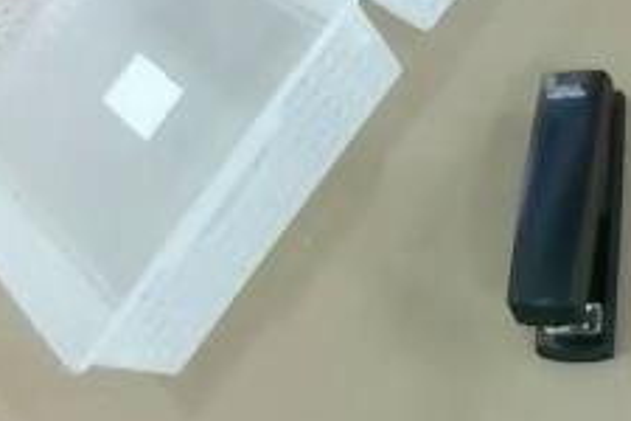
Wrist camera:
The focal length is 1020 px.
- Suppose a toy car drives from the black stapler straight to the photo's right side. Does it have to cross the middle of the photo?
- no
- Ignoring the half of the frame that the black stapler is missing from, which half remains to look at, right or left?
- right
